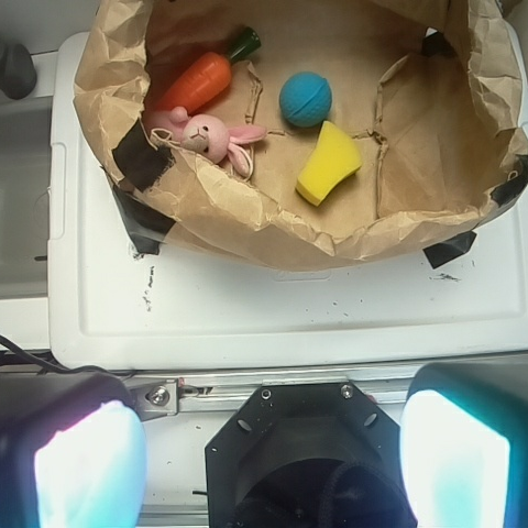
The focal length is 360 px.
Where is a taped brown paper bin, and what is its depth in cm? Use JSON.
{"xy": [428, 107], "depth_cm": 29.6}
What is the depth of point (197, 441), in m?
0.29
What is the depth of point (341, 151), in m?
0.28
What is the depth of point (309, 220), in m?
0.30
